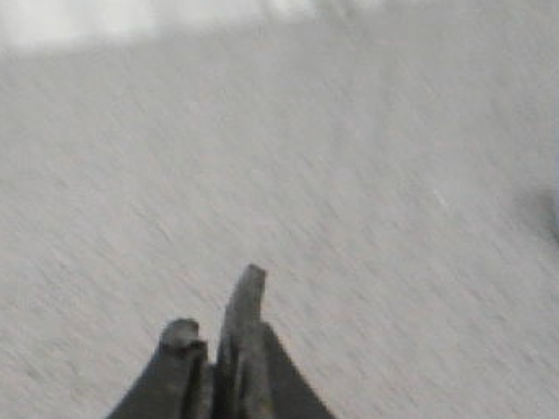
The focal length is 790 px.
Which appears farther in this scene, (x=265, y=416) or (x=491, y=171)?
(x=491, y=171)

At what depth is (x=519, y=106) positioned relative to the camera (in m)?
0.625

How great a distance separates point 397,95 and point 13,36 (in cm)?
36.2

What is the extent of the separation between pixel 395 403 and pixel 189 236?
176 mm

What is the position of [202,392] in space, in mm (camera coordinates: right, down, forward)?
(-10, 24, 106)

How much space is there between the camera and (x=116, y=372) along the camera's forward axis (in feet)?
1.304

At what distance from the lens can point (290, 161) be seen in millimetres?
566

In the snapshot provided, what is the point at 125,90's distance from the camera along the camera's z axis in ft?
2.198

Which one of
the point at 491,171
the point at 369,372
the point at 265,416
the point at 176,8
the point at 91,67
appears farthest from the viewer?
the point at 176,8

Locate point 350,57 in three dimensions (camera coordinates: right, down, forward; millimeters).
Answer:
(62, -135, 709)

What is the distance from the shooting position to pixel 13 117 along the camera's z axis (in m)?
0.635

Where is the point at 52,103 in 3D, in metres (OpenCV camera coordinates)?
(-0.189, -0.089, 0.654)

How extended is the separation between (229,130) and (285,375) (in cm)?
51.4

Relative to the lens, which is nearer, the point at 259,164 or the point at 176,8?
the point at 259,164

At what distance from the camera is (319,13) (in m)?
0.795

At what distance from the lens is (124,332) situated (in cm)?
42.2

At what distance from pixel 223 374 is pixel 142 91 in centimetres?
57.4

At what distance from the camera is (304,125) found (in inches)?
24.05

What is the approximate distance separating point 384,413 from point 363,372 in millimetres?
27

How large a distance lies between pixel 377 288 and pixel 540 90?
0.286 metres

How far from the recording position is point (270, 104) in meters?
0.640

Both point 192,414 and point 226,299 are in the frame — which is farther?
point 226,299

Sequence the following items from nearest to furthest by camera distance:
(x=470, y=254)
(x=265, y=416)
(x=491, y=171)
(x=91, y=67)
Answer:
(x=265, y=416) < (x=470, y=254) < (x=491, y=171) < (x=91, y=67)
